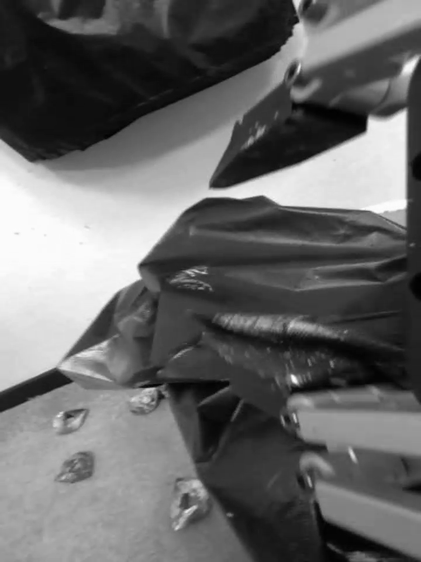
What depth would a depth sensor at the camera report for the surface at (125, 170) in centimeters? 43.1
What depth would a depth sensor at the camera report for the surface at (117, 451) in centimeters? 52.3
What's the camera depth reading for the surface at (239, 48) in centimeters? 32.3
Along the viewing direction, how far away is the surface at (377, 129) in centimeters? 46.1
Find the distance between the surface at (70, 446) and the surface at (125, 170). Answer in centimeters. 53.0
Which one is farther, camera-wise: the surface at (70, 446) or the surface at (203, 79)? surface at (70, 446)
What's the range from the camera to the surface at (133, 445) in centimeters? 52.1
